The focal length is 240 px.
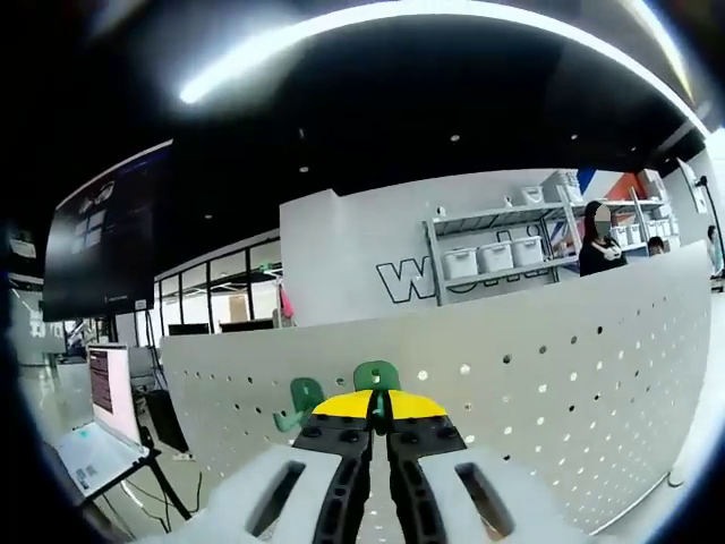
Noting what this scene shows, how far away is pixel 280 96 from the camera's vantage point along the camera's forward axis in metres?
1.435

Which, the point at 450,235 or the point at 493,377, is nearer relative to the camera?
the point at 493,377

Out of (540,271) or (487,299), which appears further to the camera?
(540,271)

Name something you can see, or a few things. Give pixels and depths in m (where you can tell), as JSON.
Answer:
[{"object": "plate", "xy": [565, 374], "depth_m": 0.111}, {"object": "person", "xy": [597, 240]}]

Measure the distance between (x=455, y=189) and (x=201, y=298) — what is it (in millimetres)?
4537

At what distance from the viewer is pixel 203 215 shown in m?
2.737

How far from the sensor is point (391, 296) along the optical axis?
105.80 inches

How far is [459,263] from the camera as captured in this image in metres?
1.993

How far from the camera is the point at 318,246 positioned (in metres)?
2.754

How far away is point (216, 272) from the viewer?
11.952 ft

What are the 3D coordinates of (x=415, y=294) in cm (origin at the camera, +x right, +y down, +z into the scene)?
(42.3, 17.0, 264.6)

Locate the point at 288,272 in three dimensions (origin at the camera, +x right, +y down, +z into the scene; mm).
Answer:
(-1072, -76, 2759)

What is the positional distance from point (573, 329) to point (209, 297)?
4689 mm

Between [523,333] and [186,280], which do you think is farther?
[186,280]

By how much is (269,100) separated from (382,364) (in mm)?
2215

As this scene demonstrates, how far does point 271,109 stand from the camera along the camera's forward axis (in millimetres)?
1539

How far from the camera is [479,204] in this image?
257.8 centimetres

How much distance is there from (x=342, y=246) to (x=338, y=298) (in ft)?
2.014
